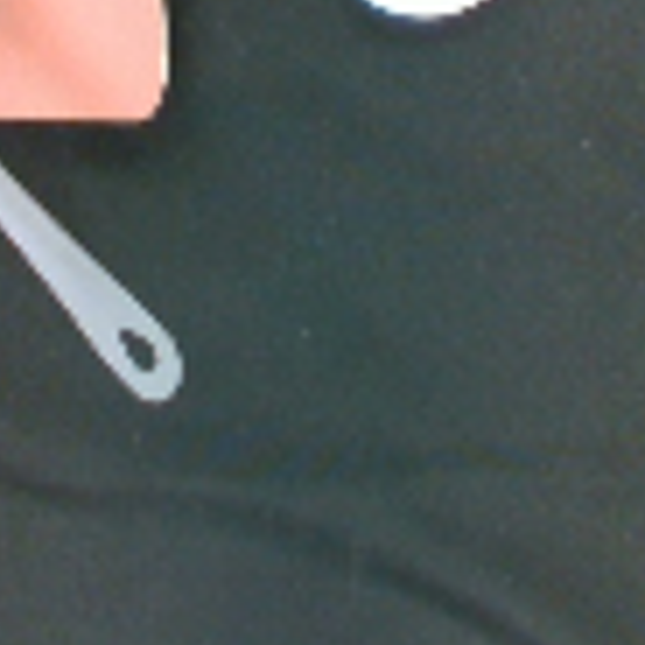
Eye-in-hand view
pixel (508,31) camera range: 0.305 metres.
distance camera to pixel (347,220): 0.321 metres.
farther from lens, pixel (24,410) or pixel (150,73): Pixel (24,410).
